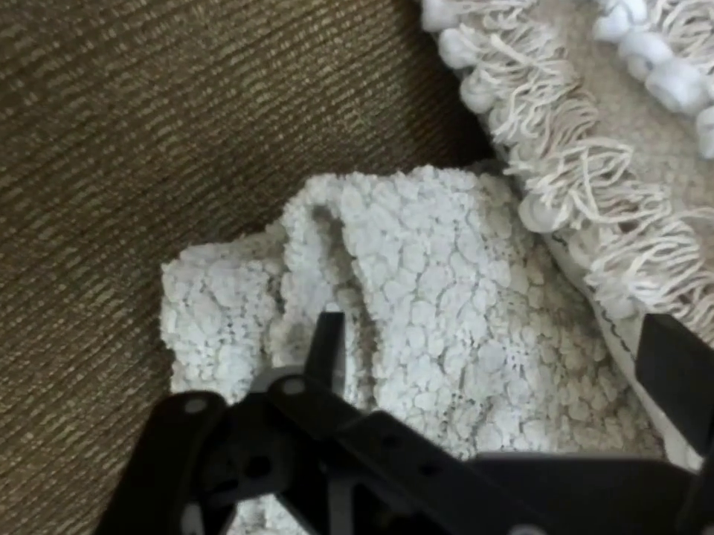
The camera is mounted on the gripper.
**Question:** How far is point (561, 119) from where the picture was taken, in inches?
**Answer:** 7.4 in

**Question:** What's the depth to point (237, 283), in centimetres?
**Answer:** 16.4 cm

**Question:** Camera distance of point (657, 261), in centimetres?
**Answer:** 16.5 cm

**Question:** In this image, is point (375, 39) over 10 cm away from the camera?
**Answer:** Yes

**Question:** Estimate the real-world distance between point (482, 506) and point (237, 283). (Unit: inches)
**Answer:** 4.3 in

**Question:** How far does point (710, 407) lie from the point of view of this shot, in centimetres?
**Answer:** 12.2 cm

